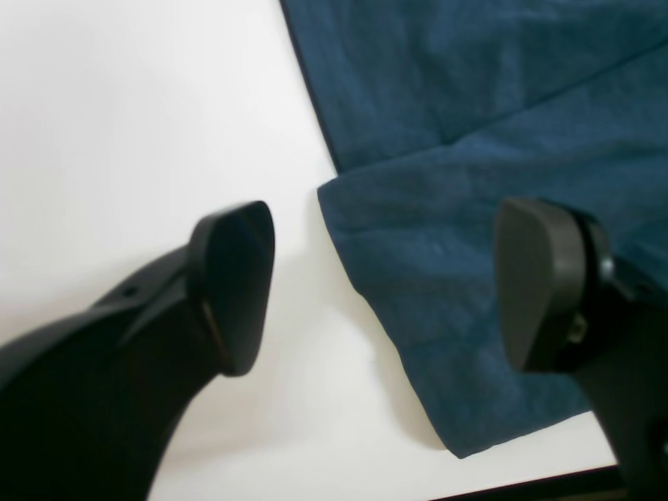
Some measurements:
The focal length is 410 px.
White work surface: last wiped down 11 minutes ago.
**What's the 3D distance the surface at (534,478) to the surface at (159,288) (millimetres)? A rough figure will do.**
roughly 195 mm

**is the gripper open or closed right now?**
open

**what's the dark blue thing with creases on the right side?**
a piece of fabric, likely a garment

**Is it more than 100 mm from the camera to the T-shirt at (582,127)?**
yes

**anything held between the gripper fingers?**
No, nothing is held between the fingers.

**How much is the distance from the surface at (492,447) to the T-shirt at (582,127) (millimetres)? A rough figure will do.**
roughly 152 mm

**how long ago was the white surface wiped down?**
It was wiped down 11 minutes ago.

